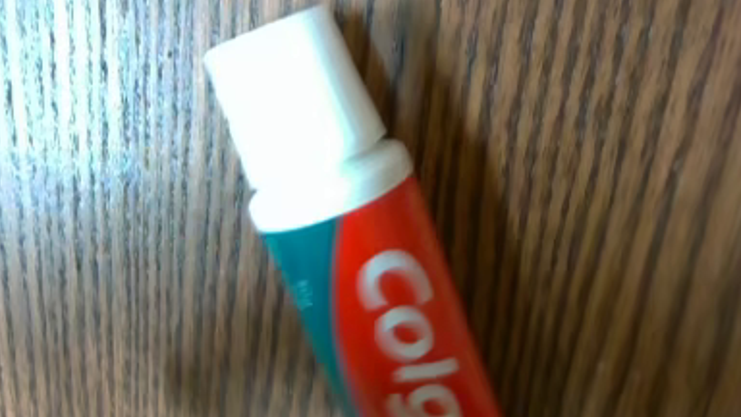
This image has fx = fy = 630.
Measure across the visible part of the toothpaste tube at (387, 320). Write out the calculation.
True span ≈ 2.2 cm
Opposite edges: (313, 348), (456, 294)
Span in pixels = √((456 - 313)² + (348 - 294)²) = 153 px
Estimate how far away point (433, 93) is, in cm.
8.7
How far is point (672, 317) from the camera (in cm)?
9.2
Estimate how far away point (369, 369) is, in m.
0.087
